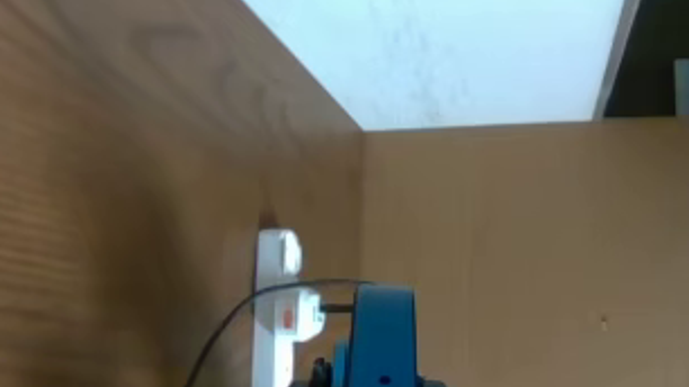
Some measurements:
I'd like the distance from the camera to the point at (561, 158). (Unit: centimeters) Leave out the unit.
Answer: 106.7
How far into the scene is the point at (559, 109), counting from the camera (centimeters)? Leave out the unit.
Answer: 102.9
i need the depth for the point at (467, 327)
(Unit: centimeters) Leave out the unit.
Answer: 106.8
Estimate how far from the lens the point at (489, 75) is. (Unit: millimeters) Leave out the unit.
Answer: 893
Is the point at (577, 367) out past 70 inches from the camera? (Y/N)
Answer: N.
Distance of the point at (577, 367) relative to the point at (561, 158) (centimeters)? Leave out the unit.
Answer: 29.8
